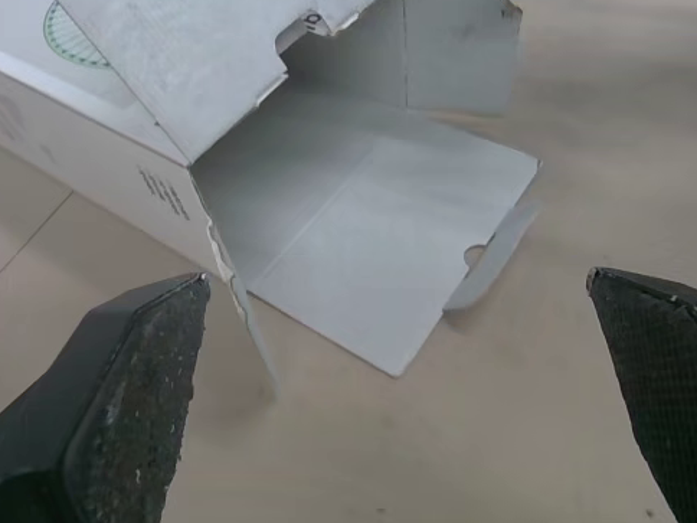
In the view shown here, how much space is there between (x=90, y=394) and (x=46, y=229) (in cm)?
28.9

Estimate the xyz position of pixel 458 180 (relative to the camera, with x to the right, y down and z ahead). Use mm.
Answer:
(59, -43, 300)

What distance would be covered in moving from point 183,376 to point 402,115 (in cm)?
27.6

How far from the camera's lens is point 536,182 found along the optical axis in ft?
0.96

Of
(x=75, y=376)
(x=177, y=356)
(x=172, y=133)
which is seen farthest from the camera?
(x=172, y=133)

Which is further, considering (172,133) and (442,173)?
(442,173)

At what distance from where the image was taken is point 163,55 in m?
0.20

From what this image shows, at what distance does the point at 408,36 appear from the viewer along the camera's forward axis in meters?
0.30

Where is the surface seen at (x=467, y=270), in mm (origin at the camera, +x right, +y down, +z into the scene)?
(56, 4, 266)

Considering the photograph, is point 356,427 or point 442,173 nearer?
point 356,427

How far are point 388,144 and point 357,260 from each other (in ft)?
0.27

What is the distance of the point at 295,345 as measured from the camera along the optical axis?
253mm

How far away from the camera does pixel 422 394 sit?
0.758ft

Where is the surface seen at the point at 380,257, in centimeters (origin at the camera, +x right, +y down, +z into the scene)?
(1.6, -0.2, 27.7)

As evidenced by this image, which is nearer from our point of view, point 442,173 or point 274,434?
point 274,434

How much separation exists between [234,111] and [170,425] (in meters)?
0.16

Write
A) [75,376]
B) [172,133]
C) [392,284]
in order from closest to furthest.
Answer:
1. [75,376]
2. [172,133]
3. [392,284]

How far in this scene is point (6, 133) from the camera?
0.33 meters

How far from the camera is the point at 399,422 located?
22.4cm

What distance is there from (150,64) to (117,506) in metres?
0.17

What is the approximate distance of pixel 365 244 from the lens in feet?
0.93

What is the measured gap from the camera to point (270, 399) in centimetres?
23.8
